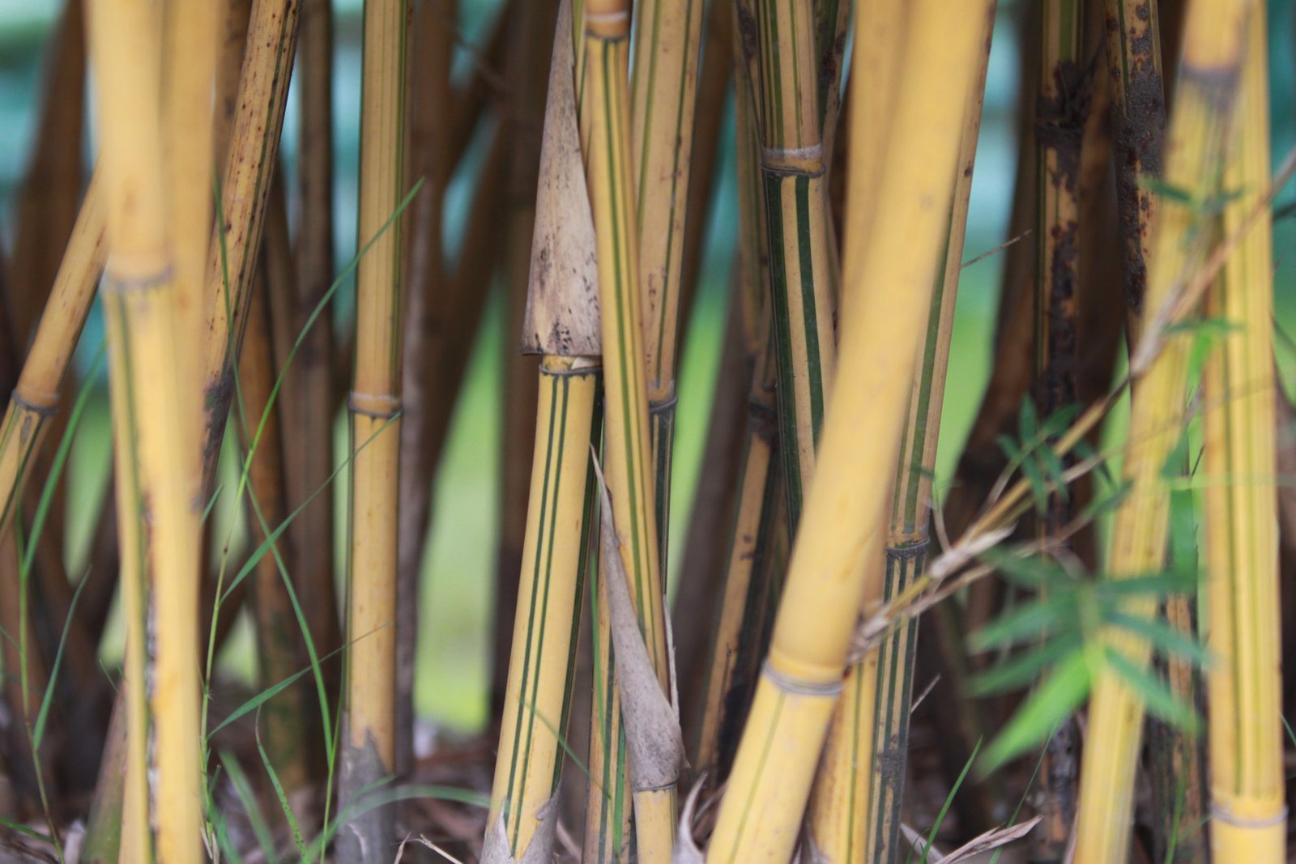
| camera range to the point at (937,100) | 974 mm |
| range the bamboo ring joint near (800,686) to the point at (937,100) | 376 mm |
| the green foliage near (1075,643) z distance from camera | 925 mm |
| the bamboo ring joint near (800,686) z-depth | 1063 mm |
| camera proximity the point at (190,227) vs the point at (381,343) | the point at (190,227) |
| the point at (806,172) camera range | 1155 mm |
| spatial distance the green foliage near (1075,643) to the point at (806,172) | 398 mm |
